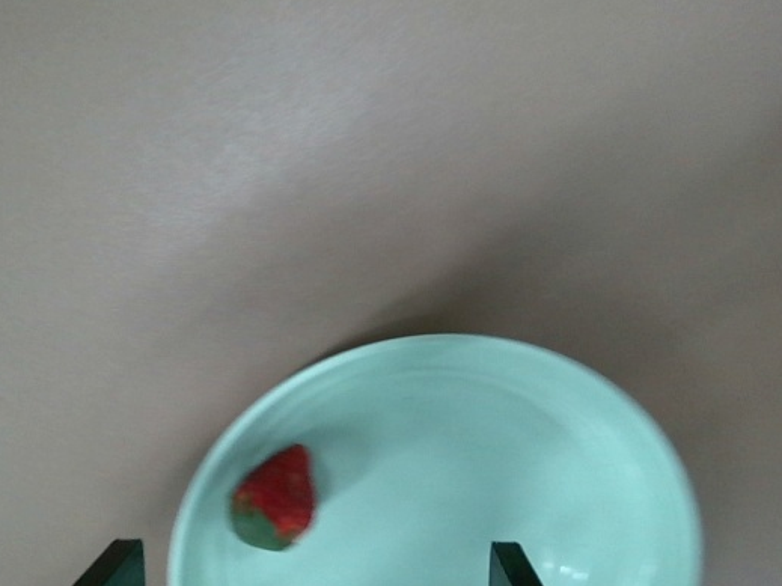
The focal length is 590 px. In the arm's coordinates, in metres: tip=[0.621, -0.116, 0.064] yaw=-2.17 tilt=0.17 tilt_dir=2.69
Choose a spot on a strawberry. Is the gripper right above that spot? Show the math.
Strawberry: at (271, 503)
Where the gripper would land: (324, 453)
Gap right in the picture ≈ -0.018 m
Gap up in the picture ≈ -0.006 m
Picture right, in the arm's axes = (cos(yaw), sin(yaw)) = (cos(-2.17), sin(-2.17)) = (-0.564, -0.826)
Picture up, in the arm's axes = (-sin(yaw), cos(yaw)) = (0.826, -0.564)
Move = gap right × picture right + gap up × picture up = -0.018 × (-0.564, -0.826) + (-0.006) × (0.826, -0.564) = (0.005, 0.018) m
Goal = tip + move = (0.621, -0.116) + (0.005, 0.018) = (0.626, -0.098) m
Distance to move = √(0.005² + 0.018²) = 0.019 m
Lined up (within 0.02 m)? 0.019 < 0.02, so yes
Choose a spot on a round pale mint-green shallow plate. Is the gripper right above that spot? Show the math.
Round pale mint-green shallow plate: at (452, 443)
Where the gripper would land: (324, 453)
Gap right in the picture ≈ 0.049 m
Gap up in the picture ≈ 0.002 m
Picture right, in the arm's axes = (cos(yaw), sin(yaw)) = (cos(-2.17), sin(-2.17)) = (-0.564, -0.826)
Picture up, in the arm's axes = (-sin(yaw), cos(yaw)) = (0.826, -0.564)
Move = gap right × picture right + gap up × picture up = 0.049 × (-0.564, -0.826) + 0.002 × (0.826, -0.564) = (-0.026, -0.042) m
Goal = tip + move = (0.621, -0.116) + (-0.026, -0.042) = (0.595, -0.158) m
Distance to move = √((-0.026)² + (-0.042)²) = 0.049 m
Lined up (within 0.02 m)? 0.049 ≥ 0.02, so no
